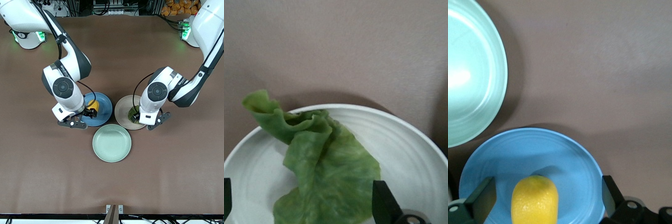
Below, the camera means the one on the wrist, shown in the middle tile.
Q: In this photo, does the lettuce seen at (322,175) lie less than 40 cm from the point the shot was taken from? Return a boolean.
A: true
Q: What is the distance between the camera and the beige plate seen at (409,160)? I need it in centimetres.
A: 19.9 cm, roughly.
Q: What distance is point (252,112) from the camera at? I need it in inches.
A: The camera is 5.8 in from point (252,112).
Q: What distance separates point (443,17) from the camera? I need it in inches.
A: Close to 7.0 in.
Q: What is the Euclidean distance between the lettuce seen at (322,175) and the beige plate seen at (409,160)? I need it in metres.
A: ~0.071 m
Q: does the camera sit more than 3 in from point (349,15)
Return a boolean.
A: true
